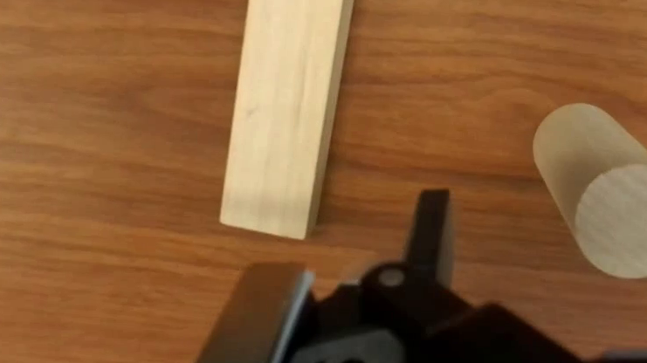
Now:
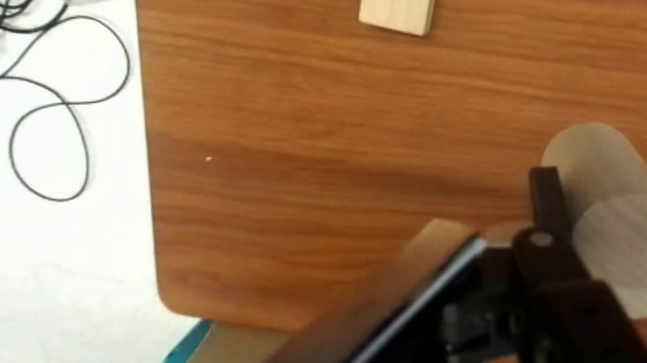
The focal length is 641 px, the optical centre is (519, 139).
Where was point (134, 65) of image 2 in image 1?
hidden
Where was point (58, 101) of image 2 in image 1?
out of view
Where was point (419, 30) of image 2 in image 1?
[300, 227]
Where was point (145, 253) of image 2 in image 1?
out of view
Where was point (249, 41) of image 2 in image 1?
[79, 240]
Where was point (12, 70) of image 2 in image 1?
out of view
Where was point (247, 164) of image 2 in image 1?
out of view
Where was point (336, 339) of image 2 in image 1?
on the gripper
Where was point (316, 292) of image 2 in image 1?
out of view
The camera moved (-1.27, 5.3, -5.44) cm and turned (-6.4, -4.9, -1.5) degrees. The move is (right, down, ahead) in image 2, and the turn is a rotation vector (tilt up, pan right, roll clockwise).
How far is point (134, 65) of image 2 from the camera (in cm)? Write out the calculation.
Same point in image 1: hidden, so can't triangulate
Depth ≈ 113.7 cm
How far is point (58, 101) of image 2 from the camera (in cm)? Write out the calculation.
Same point in image 1: out of view, so can't triangulate
Depth ≈ 116.8 cm
